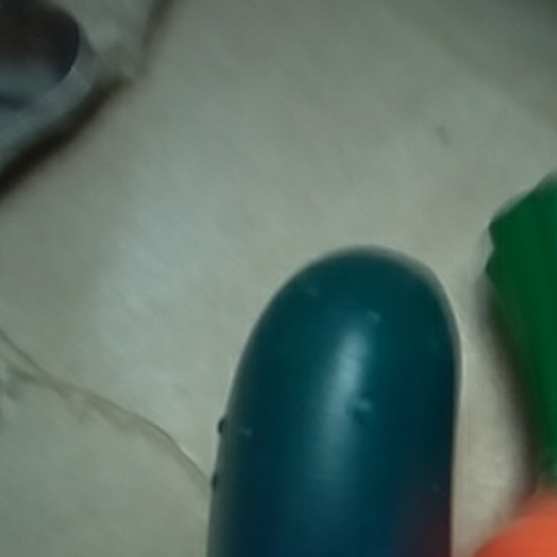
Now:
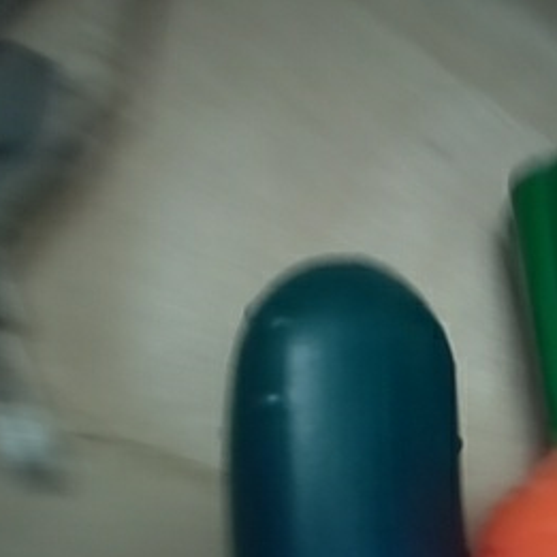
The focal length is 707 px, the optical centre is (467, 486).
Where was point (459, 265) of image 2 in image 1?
[455, 244]
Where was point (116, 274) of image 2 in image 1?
[102, 226]
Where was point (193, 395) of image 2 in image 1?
[166, 353]
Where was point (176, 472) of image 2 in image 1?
[139, 431]
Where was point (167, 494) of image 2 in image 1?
[127, 453]
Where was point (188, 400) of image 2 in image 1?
[161, 357]
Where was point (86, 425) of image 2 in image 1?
[51, 375]
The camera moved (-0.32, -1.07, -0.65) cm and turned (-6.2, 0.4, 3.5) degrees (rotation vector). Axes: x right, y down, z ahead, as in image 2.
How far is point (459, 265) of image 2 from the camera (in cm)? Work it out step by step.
Match in image 1: (455, 244)
Lens distortion: small
Corrected for the turn = (455, 244) rotated by (6.2, -0.4, -3.5) degrees = (432, 156)
Parallax in y = 156 - 265 = -109 px
Pixels from centre = 156 - 486 = -330 px
Depth = (focal length * move down - pixels from centre * move ahead) / parallax = (707 * (-1.07) - (-330) * (-0.65)) / (-109) = (-756.49 - 214.5) / (-109) = -970.99 / (-109) = 8.9 cm
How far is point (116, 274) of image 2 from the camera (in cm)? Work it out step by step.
Match in image 1: (102, 226)
Lens distortion: too large to triangulate
Estimated depth ~ 8.3 cm
